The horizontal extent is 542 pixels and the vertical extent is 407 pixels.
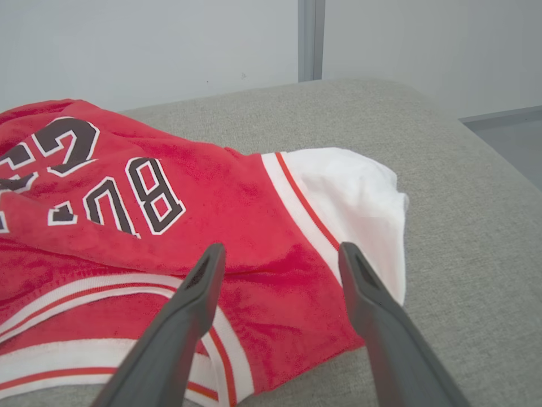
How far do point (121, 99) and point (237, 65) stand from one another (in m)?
0.207

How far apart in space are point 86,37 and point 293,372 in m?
0.513

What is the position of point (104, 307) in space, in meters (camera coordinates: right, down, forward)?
(-0.094, 0.059, 0.157)

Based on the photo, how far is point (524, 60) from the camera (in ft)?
2.303

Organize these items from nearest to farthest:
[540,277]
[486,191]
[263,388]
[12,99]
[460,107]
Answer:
[263,388] → [540,277] → [486,191] → [12,99] → [460,107]

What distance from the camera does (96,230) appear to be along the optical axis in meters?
0.157

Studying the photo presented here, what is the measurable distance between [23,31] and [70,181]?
36.0 cm

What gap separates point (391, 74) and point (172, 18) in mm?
475

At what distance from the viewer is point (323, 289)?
0.151m

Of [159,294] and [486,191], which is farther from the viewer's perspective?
[486,191]

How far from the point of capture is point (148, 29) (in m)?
0.423

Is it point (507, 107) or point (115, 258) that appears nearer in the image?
point (115, 258)

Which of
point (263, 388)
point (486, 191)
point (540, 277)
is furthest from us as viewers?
point (486, 191)

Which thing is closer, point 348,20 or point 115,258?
point 115,258

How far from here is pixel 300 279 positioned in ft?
0.520

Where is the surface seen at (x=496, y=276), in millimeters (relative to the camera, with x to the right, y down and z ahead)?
(144, 47, 173)

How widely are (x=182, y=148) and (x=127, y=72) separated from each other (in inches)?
13.13

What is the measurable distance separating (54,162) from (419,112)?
0.358m

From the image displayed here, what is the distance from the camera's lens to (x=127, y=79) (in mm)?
459

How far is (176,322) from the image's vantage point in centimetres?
7.7

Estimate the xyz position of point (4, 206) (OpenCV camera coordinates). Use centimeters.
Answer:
(-14.3, 0.2, 14.7)

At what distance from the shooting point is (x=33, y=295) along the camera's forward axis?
0.529ft

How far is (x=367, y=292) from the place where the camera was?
0.080m
